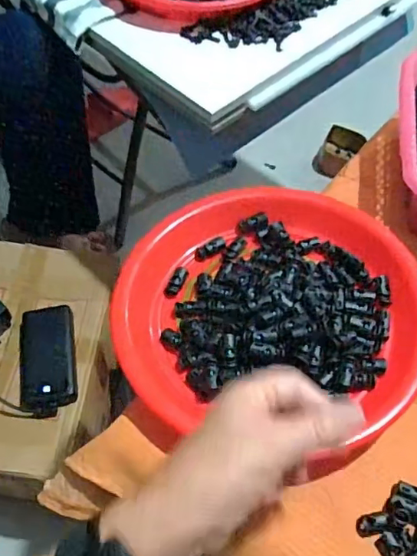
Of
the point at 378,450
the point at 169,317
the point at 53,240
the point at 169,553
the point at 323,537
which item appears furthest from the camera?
the point at 53,240

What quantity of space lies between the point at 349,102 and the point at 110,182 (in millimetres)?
581

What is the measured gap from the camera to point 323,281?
463mm

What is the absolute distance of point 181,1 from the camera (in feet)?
2.285

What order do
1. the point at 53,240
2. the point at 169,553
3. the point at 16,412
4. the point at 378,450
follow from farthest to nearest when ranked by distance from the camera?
1. the point at 53,240
2. the point at 16,412
3. the point at 378,450
4. the point at 169,553

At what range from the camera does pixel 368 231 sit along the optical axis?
0.490m

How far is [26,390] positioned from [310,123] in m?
0.907

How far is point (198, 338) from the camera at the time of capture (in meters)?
0.435

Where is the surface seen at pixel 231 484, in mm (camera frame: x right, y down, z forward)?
(12, 104, 258)

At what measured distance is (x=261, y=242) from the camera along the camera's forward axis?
50.2cm

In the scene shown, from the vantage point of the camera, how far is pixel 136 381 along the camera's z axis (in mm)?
415

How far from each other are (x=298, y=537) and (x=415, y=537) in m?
0.086

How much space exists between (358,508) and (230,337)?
162 millimetres

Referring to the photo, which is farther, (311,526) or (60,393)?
(60,393)

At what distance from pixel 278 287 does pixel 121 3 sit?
448 millimetres

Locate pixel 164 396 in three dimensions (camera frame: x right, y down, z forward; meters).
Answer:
(-0.035, 0.094, 0.414)

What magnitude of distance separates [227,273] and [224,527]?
25.6cm

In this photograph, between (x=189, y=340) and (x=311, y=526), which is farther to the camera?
(x=189, y=340)

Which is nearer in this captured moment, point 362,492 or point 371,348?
point 362,492

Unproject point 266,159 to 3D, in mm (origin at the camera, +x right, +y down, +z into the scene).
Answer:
(136, -269, 1292)

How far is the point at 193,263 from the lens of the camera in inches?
19.41

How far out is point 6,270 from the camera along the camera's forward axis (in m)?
0.875

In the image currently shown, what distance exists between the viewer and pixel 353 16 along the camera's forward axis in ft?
2.321
